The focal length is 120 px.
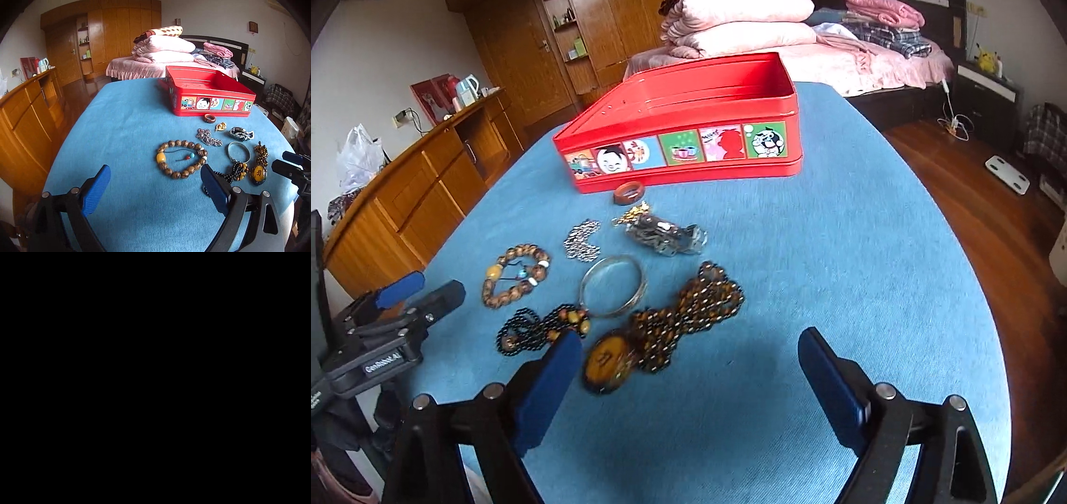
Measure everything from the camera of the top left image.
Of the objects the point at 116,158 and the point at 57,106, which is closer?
the point at 116,158

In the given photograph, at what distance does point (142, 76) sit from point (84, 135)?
1.068 m

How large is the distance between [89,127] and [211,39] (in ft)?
9.705

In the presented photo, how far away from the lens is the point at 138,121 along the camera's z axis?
9.71 inches

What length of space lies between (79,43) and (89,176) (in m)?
3.675

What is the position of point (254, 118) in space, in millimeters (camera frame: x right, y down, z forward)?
(283, -39, 252)

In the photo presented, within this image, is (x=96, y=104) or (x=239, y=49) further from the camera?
(x=239, y=49)

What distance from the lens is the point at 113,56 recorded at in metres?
2.640

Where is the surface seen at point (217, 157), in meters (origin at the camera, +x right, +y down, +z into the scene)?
(0.099, 0.040, 0.171)

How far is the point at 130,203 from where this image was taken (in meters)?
0.123

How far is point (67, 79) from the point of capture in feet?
8.578

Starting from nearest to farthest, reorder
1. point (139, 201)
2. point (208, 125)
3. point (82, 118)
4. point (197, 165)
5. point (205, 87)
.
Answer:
point (139, 201)
point (197, 165)
point (208, 125)
point (82, 118)
point (205, 87)

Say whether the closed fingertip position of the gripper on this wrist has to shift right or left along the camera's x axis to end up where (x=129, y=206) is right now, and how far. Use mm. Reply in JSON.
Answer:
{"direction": "left", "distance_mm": 31}

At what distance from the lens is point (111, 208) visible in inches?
4.58

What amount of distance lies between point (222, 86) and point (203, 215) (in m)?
0.436

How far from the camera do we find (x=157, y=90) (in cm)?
36.7

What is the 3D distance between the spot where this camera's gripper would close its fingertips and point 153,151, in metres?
0.056

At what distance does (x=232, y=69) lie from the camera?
1496 millimetres

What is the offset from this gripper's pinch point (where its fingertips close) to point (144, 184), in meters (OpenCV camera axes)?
(-0.015, 0.033, 0.013)

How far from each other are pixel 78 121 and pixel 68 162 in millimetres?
131

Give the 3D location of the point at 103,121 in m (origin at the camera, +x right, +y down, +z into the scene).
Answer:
(-0.118, -0.023, 0.249)

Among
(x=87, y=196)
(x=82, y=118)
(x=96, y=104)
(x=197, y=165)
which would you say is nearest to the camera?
(x=87, y=196)

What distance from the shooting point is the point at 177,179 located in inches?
5.81

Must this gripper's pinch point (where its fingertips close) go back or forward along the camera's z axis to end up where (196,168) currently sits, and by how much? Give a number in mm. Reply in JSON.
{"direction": "forward", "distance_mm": 23}

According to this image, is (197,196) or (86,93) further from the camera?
(86,93)

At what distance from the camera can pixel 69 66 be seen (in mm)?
2417

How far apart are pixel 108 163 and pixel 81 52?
3607mm
